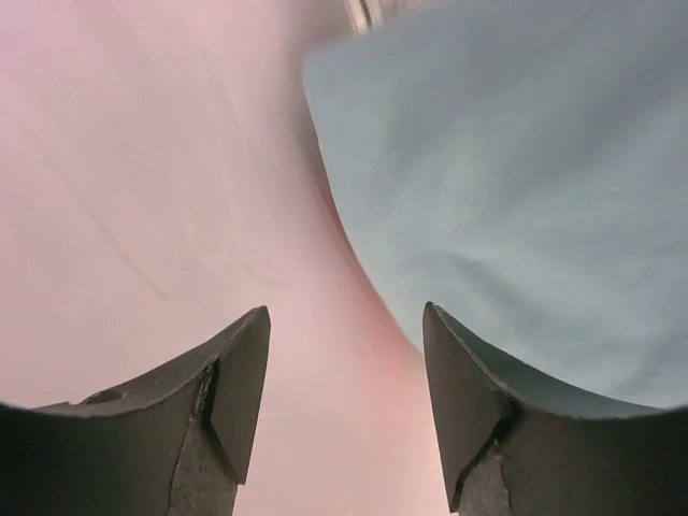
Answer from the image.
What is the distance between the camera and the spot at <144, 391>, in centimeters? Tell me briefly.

Measured from the camera, the spot at <144, 391> is 7.3 cm away.

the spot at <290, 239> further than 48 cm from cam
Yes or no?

No

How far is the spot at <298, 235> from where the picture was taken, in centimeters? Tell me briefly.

In camera coordinates, the spot at <298, 235> has a depth of 26.4 cm.

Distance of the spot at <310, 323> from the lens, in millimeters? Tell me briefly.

The camera is separated from the spot at <310, 323> by 270 mm.

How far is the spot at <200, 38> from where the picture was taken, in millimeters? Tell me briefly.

The spot at <200, 38> appears at a camera distance of 211 mm.

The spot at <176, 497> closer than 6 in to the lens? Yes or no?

Yes

